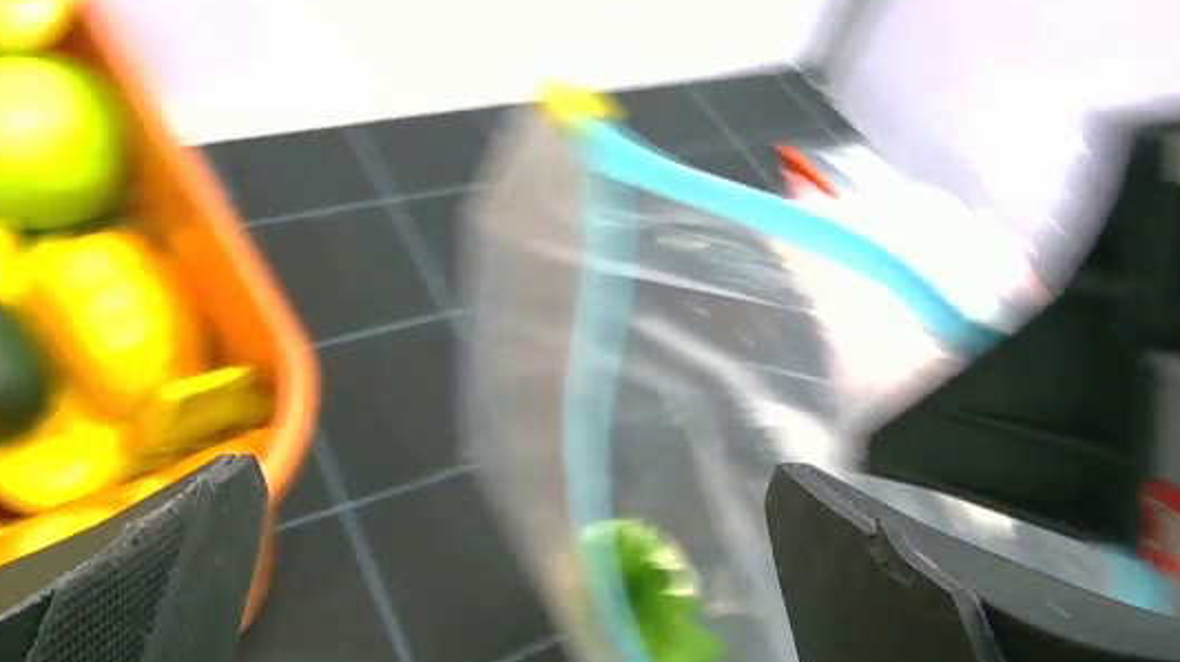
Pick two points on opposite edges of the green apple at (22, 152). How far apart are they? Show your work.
True size ~ 7.9 cm
Opposite edges: (22, 56), (22, 226)
Size in pixels = 226 - 56 = 170 px
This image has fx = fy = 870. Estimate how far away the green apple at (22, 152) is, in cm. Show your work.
Depth = focal length * true size / size in pixels = 870 * 7.9 / 170 = 40.4 cm
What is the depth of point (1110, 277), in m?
0.19
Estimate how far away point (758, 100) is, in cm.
79.2
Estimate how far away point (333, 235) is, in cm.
57.5
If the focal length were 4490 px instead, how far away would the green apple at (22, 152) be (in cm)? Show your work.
Depth = focal length * true size / size in pixels = 4490 * 7.9 / 170 = 208.7 cm
